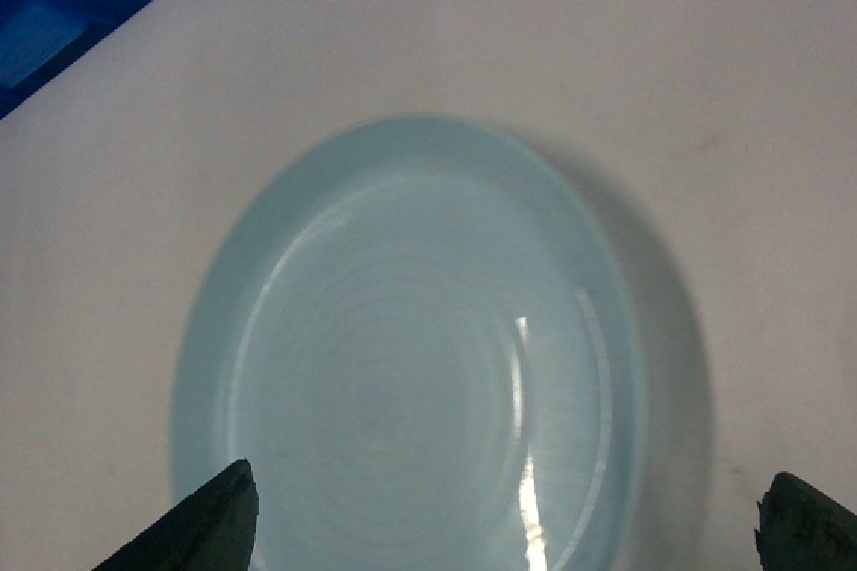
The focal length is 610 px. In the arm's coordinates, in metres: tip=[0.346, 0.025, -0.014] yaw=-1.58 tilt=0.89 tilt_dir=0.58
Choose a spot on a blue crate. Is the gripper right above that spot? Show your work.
Blue crate: pixel (26, 23)
Going straight down, the gripper lands at: (633, 478)
Error right in the picture ~ -0.354 m
Error up in the picture ~ 0.263 m
Picture right, in the arm's axes = (cos(yaw), sin(yaw)) = (cos(-1.58), sin(-1.58)) = (-0.009, -1.000)
Picture up, in the arm's axes = (-sin(yaw), cos(yaw)) = (1.000, -0.009)
Move = error right * picture right + error up * picture up = -0.354 * (-0.009, -1.000) + 0.263 * (1.000, -0.009) = (0.266, 0.352) m
New position = tip + move = (0.346, 0.025) + (0.266, 0.352) = (0.612, 0.377) m
Distance to move = sqrt(0.266**2 + 0.352**2) = 0.441 m
Lined up (within 0.02 m)? 0.441 >= 0.02, so no
